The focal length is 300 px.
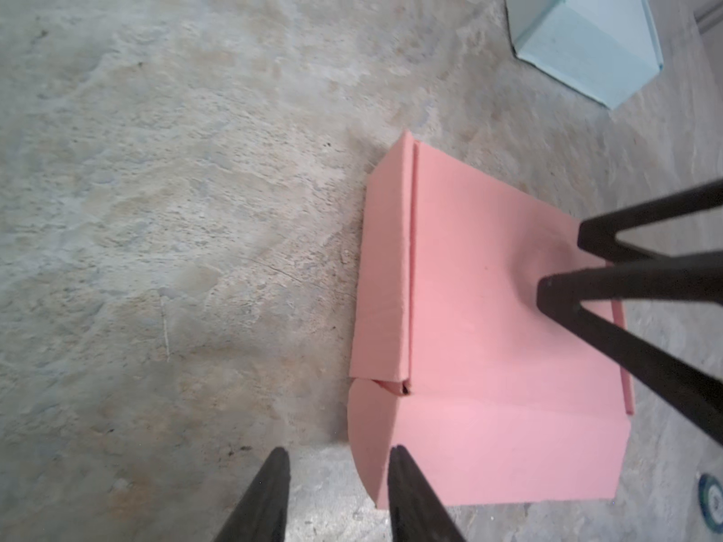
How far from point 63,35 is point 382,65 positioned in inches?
6.42

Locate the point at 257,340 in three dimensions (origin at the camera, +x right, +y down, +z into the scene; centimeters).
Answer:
(-4.6, 2.9, 12.8)

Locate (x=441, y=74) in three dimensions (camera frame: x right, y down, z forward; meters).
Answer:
(0.056, -0.132, 0.232)

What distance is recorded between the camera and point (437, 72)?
23.1cm

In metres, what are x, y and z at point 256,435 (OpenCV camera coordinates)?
(-0.044, 0.064, 0.119)

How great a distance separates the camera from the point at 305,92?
172mm

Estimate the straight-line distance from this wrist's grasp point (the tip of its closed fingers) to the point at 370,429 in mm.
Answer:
30

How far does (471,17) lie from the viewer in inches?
10.55

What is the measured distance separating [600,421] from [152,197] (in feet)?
0.761

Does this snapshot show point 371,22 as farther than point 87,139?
Yes

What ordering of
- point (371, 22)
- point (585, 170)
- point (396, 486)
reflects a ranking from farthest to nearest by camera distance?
point (585, 170), point (371, 22), point (396, 486)

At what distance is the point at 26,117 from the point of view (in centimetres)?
10.8

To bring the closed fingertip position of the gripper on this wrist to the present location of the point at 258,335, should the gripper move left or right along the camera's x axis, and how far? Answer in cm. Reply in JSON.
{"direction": "left", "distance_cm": 3.8}

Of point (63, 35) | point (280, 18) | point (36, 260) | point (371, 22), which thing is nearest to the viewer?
point (36, 260)

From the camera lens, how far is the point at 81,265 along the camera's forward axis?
0.105 m

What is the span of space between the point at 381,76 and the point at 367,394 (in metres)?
0.182

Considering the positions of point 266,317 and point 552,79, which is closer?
point 266,317

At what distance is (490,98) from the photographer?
0.254 metres

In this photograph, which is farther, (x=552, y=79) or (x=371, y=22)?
(x=552, y=79)

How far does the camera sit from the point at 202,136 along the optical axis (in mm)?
139

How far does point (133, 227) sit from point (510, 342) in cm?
16.6

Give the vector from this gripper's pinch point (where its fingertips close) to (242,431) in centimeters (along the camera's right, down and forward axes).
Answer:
(-4.0, 0.5, 2.6)

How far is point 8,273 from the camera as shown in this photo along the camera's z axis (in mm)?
95

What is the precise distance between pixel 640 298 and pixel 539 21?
0.829 ft

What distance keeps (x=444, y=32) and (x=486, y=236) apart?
0.600 feet

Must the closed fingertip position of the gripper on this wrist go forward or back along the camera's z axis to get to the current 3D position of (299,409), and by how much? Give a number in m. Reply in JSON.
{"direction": "forward", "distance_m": 0.039}

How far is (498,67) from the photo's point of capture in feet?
0.883
